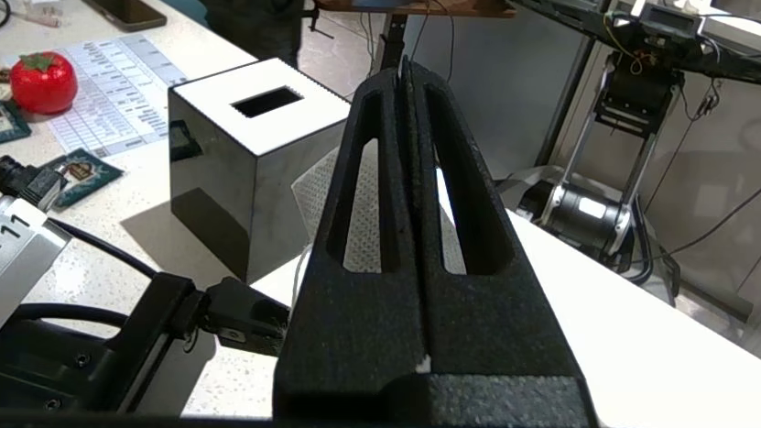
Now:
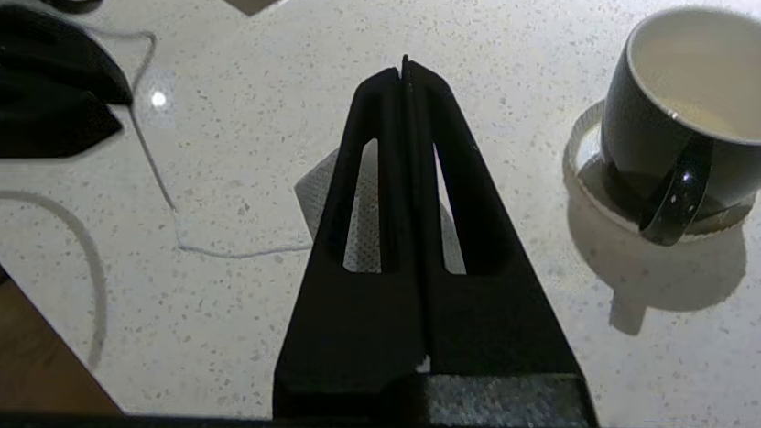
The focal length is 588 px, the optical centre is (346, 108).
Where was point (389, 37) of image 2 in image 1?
hidden
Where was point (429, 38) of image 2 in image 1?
hidden
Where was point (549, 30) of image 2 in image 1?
hidden
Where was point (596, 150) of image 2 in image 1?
out of view
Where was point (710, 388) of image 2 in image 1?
out of view
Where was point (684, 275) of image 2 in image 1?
out of view
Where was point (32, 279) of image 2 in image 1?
out of view
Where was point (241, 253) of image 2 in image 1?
out of view
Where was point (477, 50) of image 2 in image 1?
hidden
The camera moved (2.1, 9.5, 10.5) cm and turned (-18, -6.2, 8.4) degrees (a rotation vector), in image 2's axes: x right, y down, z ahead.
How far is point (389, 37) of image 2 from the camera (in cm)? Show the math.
Same point in image 1: hidden, so can't triangulate
Depth by eye ~ 45.1 cm
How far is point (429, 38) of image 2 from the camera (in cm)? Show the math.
Same point in image 1: hidden, so can't triangulate
Depth by eye ~ 44.9 cm
